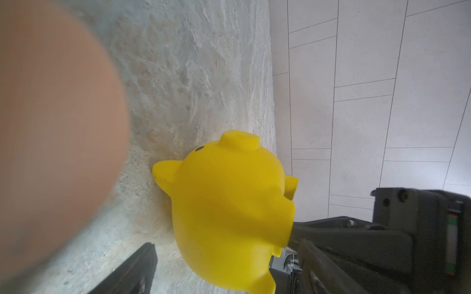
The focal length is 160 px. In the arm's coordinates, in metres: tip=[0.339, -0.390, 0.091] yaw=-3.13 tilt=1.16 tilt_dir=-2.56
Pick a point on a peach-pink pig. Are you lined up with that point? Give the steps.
Peach-pink pig: at (58, 142)
Going straight down, the gripper lands at: (195, 239)
Error right in the picture ≈ -0.052 m
Error up in the picture ≈ 0.057 m
Picture right, in the arm's axes = (cos(yaw), sin(yaw)) = (cos(-3.13), sin(-3.13)) = (-1.000, -0.012)
Picture up, in the arm's axes = (-sin(yaw), cos(yaw)) = (0.012, -1.000)
Move = error right × picture right + error up × picture up = -0.052 × (-1.000, -0.012) + 0.057 × (0.012, -1.000) = (0.053, -0.056) m
New position = tip + move = (0.339, -0.390) + (0.053, -0.056) = (0.392, -0.446) m
Length of the move = √(0.053² + (-0.056)²) = 0.077 m
Lined up (within 0.02 m)? 0.077 ≥ 0.02, so no
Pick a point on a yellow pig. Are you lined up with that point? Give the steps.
Yellow pig: at (229, 208)
Going straight down, the gripper lands at: (195, 239)
Error right in the picture ≈ 0.005 m
Error up in the picture ≈ 0.019 m
Picture right, in the arm's axes = (cos(yaw), sin(yaw)) = (cos(-3.13), sin(-3.13)) = (-1.000, -0.012)
Picture up, in the arm's axes = (-sin(yaw), cos(yaw)) = (0.012, -1.000)
Move = error right × picture right + error up × picture up = 0.005 × (-1.000, -0.012) + 0.019 × (0.012, -1.000) = (-0.005, -0.019) m
New position = tip + move = (0.339, -0.390) + (-0.005, -0.019) = (0.334, -0.409) m
Length of the move = √((-0.005)² + (-0.019)²) = 0.01965 m
Lined up (within 0.02 m)? 0.01965 < 0.02, so yes
